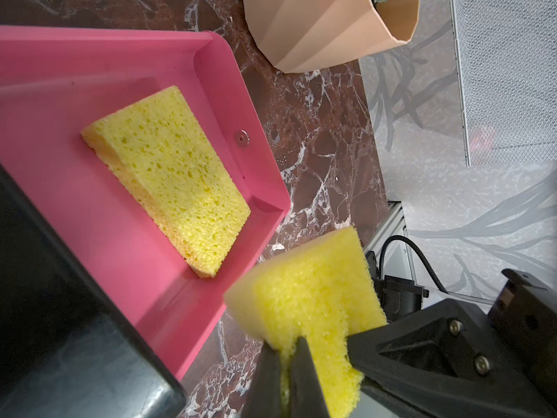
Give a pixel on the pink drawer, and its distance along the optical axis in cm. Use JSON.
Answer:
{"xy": [38, 73], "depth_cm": 13.2}

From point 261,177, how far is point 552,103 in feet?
1.923

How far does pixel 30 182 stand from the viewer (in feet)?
0.424

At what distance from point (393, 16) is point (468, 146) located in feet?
0.897

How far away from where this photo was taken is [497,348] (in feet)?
0.393

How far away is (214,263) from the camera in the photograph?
0.203 metres

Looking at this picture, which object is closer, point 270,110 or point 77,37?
point 77,37

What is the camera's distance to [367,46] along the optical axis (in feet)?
1.024

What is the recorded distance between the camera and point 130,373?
11.1 centimetres

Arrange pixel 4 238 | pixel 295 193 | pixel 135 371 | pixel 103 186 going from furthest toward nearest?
1. pixel 295 193
2. pixel 103 186
3. pixel 135 371
4. pixel 4 238

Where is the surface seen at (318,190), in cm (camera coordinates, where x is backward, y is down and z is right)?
(-49.5, -3.4, 7.8)

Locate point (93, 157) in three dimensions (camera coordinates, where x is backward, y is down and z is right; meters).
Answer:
(-0.155, -0.029, -0.108)

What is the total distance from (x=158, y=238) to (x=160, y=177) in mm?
40

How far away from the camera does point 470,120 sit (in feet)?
1.527

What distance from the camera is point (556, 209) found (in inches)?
21.04

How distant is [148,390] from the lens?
0.383ft

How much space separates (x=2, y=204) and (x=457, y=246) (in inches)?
33.92

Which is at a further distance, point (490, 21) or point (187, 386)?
point (490, 21)
